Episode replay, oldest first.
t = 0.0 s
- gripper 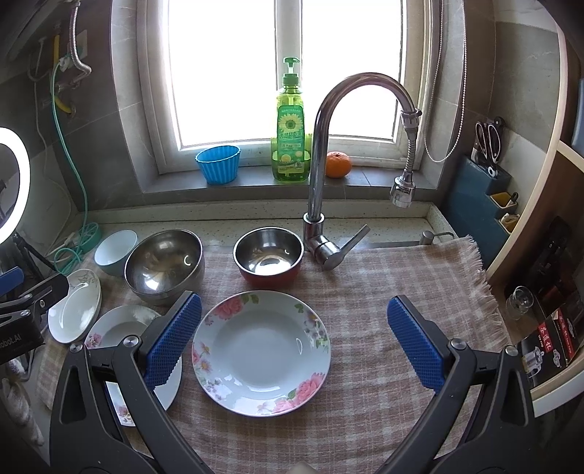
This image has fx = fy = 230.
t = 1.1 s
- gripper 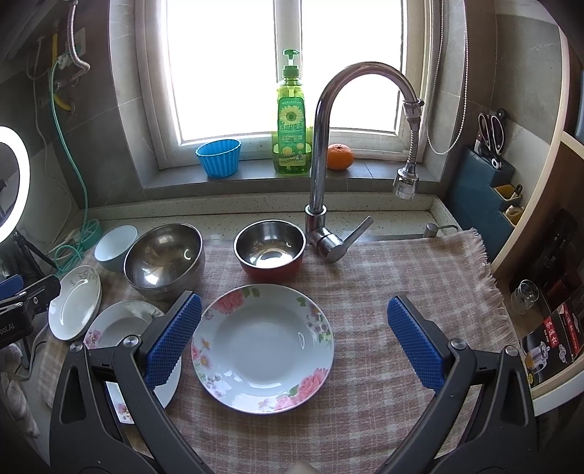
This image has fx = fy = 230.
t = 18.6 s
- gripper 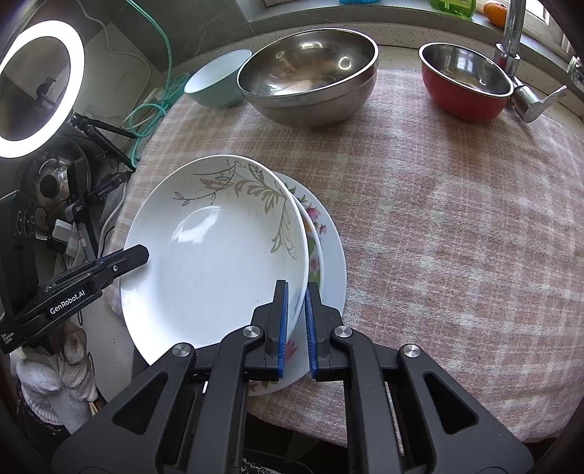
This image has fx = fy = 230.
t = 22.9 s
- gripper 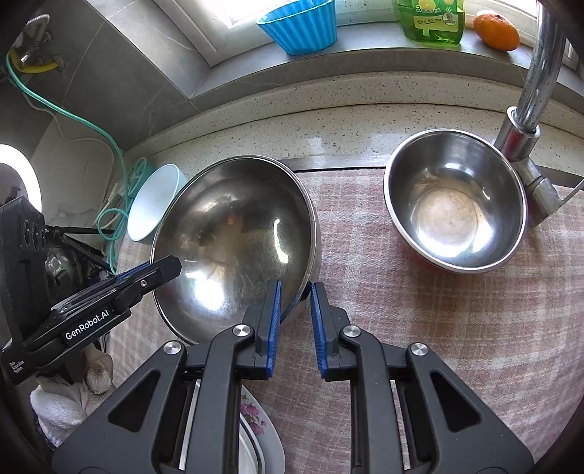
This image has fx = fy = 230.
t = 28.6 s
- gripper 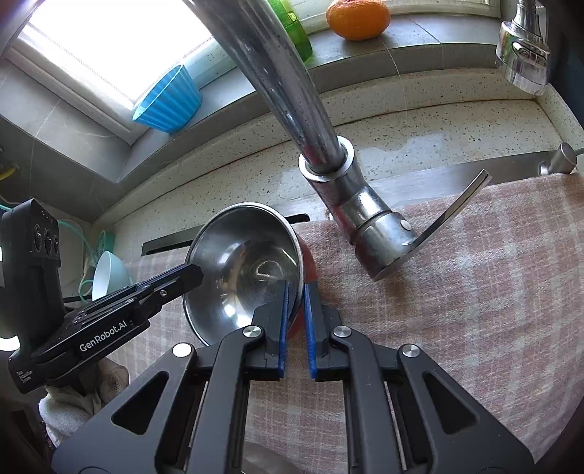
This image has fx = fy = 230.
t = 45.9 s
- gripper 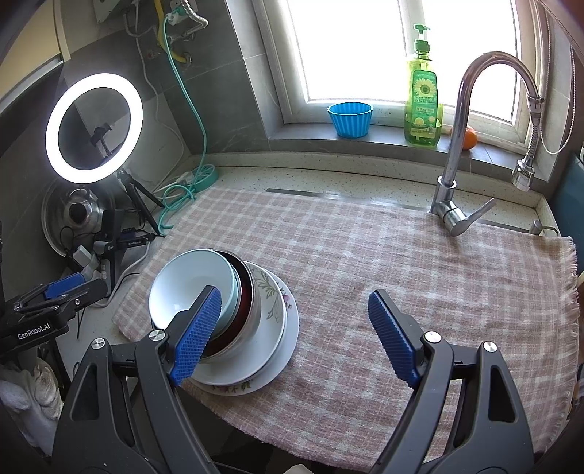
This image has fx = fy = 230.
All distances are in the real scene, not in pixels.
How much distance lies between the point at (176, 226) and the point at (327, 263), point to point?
36.8 centimetres
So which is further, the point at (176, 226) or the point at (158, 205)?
the point at (158, 205)
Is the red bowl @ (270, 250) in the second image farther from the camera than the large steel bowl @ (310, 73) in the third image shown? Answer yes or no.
yes
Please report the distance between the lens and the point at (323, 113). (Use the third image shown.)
17.2 centimetres
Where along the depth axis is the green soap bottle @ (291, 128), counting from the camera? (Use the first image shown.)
43.2 centimetres
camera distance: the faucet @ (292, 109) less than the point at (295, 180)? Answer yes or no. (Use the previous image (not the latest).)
yes
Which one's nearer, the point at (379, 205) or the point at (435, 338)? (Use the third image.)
the point at (435, 338)
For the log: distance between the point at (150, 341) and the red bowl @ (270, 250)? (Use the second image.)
31.6 centimetres
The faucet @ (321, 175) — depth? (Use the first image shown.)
32.6 centimetres
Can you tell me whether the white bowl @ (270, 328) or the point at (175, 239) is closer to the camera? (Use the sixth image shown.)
the white bowl @ (270, 328)
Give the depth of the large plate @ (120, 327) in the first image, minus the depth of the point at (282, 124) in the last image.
-37.8 centimetres
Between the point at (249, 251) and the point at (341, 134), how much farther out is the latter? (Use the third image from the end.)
10.0 centimetres
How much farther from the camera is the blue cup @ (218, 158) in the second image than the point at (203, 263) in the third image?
28.8 centimetres
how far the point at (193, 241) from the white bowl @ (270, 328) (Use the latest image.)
28.0 centimetres
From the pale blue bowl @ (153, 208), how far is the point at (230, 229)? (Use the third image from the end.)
17.3 centimetres
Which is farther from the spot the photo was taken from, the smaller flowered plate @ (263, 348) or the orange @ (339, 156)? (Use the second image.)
the orange
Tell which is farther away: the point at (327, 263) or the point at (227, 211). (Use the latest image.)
the point at (227, 211)
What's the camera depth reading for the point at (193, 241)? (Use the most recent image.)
44.8 centimetres
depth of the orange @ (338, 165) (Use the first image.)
50.4 centimetres
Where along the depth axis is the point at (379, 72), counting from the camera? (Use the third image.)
22.8 centimetres
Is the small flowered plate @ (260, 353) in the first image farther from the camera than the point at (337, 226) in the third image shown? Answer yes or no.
yes
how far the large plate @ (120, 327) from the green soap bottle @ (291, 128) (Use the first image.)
49.3 centimetres
